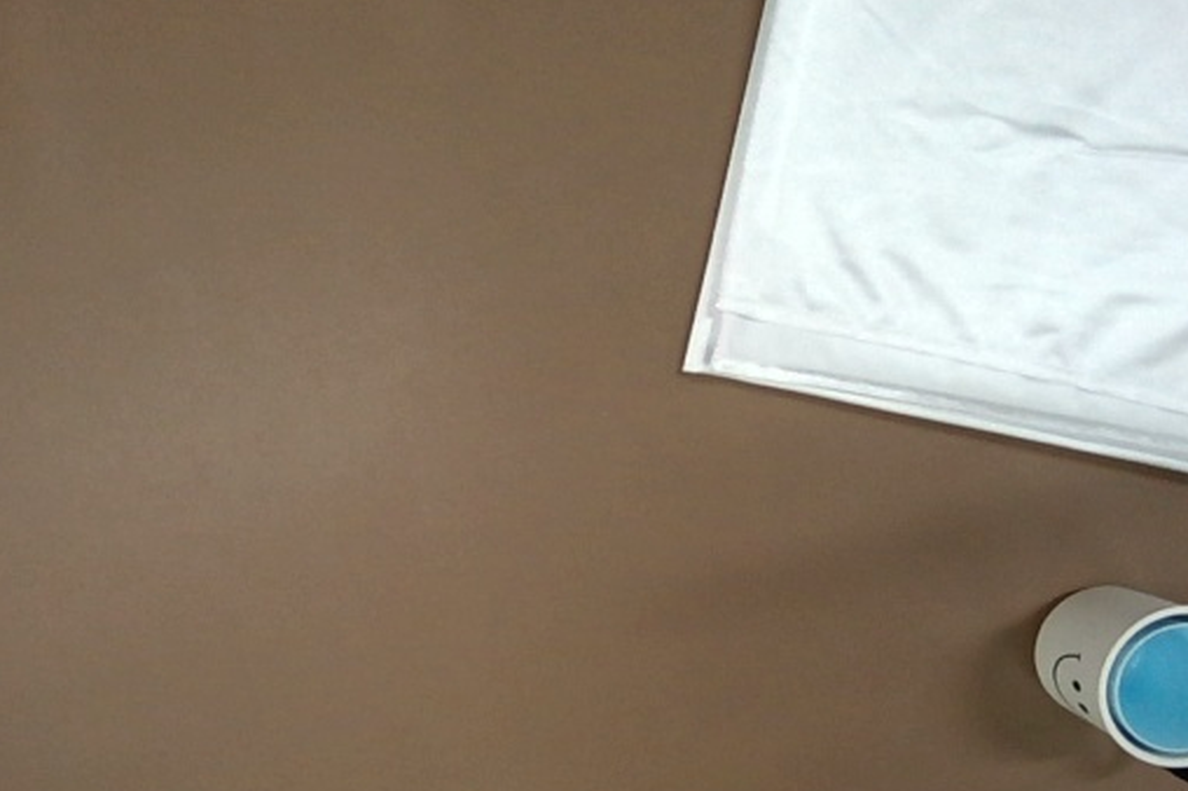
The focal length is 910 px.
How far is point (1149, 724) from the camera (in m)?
0.52
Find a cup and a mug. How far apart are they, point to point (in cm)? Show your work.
Cup: at (1186, 686), depth ≈ 51.6 cm
Mug: at (1076, 647), depth ≈ 55.0 cm
Difference across the image ≈ 4.7 cm
Depth difference = 55.0 - 51.6 = 3.4 cm
Total distance = sqrt(difference across the image^2 + depth difference^2) = sqrt(4.7^2 + 3.4^2) = 5.8 cm
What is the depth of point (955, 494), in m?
0.59
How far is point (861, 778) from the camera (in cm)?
61.1
